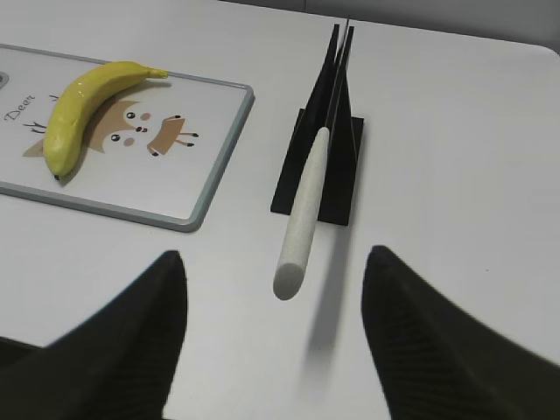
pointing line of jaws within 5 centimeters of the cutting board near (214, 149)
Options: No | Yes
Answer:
No
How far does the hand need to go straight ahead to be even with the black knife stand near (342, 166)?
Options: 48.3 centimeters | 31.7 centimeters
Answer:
31.7 centimeters
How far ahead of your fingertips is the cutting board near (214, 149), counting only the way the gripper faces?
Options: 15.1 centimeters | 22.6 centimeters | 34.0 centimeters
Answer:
34.0 centimeters
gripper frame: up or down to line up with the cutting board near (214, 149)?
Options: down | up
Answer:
down
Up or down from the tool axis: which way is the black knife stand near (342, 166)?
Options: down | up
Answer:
down
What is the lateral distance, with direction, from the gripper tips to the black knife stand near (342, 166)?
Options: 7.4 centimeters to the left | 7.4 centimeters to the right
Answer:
7.4 centimeters to the right
